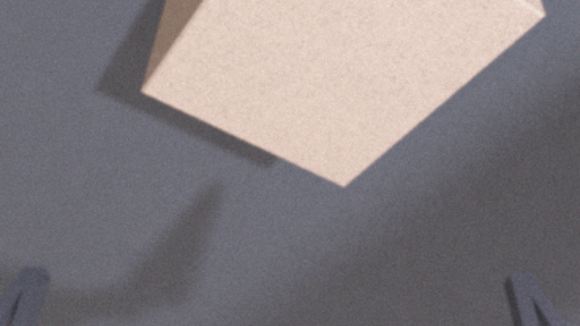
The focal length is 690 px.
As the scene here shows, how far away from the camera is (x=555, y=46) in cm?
23.5

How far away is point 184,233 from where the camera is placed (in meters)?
0.328

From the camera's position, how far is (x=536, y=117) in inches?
10.25

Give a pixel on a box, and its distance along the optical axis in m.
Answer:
[340, 10], 0.171 m

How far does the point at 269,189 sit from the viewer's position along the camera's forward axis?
0.983ft

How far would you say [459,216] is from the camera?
308 mm

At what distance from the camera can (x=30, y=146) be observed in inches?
11.24

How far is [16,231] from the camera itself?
333 mm

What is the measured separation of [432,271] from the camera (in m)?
0.343
